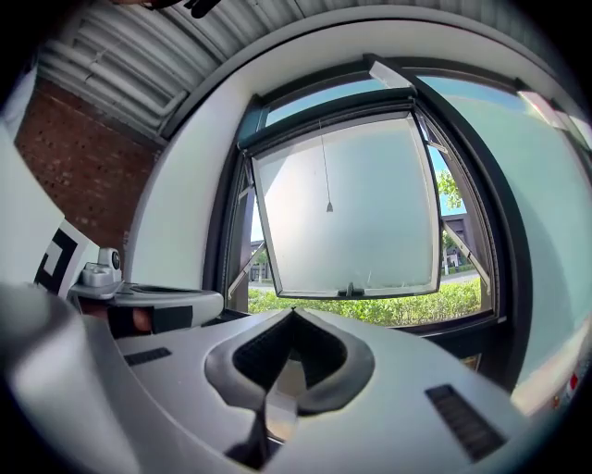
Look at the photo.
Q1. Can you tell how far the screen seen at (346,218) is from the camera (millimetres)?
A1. Looks like 578 mm.

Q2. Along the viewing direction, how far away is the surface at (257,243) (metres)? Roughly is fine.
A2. The depth is 0.68 m.

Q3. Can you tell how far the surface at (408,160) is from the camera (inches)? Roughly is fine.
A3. 17 in from the camera.

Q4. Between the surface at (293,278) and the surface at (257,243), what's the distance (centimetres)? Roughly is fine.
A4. That's roughly 26 cm.

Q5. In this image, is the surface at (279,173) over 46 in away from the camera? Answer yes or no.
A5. No.

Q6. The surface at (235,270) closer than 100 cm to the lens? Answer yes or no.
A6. Yes.

